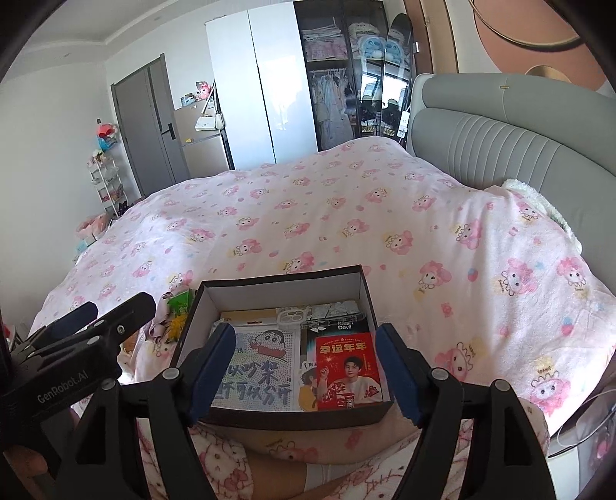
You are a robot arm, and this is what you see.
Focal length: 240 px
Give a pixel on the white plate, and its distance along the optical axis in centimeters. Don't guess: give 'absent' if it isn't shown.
absent
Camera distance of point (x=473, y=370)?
The estimated depth of point (x=473, y=370) from the camera is 26.9 centimeters.
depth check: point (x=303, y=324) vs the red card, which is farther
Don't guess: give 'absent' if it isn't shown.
Measured from the camera, the farther of point (x=303, y=324) and the red card is point (x=303, y=324).
